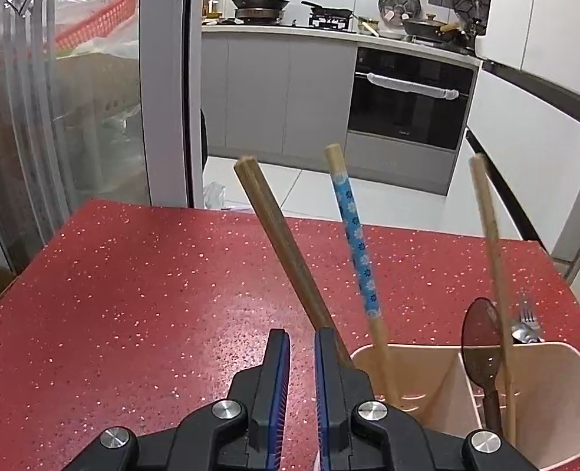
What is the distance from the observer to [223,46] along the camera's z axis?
5.819ft

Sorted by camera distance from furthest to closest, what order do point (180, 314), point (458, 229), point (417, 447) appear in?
point (458, 229)
point (180, 314)
point (417, 447)

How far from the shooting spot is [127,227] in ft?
1.718

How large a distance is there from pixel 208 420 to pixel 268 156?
2.066 metres

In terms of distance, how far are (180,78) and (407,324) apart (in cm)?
43.1

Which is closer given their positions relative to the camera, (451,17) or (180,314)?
(180,314)

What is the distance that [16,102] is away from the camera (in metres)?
0.551

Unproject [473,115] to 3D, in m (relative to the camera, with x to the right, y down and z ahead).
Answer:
(0.664, -0.443, 1.158)

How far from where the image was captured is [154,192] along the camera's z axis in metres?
0.566

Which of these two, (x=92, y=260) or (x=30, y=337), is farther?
(x=92, y=260)

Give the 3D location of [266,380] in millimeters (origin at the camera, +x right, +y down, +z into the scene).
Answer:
(-7, 38, 91)

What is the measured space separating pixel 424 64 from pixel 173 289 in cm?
168.3

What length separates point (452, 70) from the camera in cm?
155.8

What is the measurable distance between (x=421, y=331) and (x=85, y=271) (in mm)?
432

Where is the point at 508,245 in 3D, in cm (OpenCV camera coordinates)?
(37.2, 1.6, 54.1)

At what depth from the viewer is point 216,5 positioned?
6.446 feet

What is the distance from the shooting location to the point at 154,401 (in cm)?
29.5

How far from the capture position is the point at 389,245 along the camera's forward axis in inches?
20.60

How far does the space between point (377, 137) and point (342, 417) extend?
75.35 inches

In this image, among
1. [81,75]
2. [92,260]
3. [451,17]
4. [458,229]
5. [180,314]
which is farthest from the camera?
[451,17]

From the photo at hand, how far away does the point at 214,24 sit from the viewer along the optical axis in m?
1.752

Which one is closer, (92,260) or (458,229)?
(92,260)

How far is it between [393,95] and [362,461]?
6.148ft
